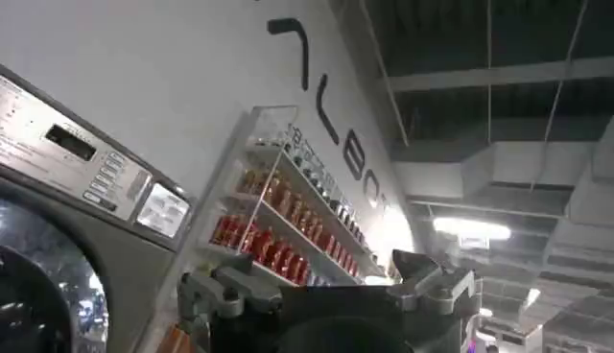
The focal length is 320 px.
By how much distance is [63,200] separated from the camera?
467 millimetres

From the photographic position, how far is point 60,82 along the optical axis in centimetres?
116.5

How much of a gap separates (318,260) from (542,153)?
386.8cm

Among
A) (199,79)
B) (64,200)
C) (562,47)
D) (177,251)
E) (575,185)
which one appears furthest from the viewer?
(575,185)

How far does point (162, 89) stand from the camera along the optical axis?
1524 mm

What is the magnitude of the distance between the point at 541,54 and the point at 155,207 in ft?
13.224

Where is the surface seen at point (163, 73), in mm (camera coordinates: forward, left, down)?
(1526, 712, -528)

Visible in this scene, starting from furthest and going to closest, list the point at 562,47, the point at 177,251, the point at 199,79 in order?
the point at 562,47 > the point at 199,79 > the point at 177,251

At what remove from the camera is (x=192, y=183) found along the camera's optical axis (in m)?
1.695

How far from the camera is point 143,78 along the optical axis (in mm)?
1440

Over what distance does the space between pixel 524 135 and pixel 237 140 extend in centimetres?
415.9

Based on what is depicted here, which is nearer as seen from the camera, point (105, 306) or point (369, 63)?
point (105, 306)

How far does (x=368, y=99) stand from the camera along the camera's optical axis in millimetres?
4025

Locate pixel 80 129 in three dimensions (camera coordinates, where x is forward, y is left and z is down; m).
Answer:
(0.475, 0.348, -0.081)

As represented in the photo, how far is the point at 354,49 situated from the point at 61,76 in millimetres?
3033

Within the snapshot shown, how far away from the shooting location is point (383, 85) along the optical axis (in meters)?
4.326

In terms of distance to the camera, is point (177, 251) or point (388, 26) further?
point (388, 26)

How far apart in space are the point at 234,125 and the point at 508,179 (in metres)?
4.866

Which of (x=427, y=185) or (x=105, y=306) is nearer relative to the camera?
(x=105, y=306)

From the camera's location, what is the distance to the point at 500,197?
5.543 meters

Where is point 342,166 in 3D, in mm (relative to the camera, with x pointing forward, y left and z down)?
(3402, -343, -175)

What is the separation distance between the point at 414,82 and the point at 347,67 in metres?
1.078

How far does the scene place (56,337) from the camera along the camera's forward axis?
1.588ft
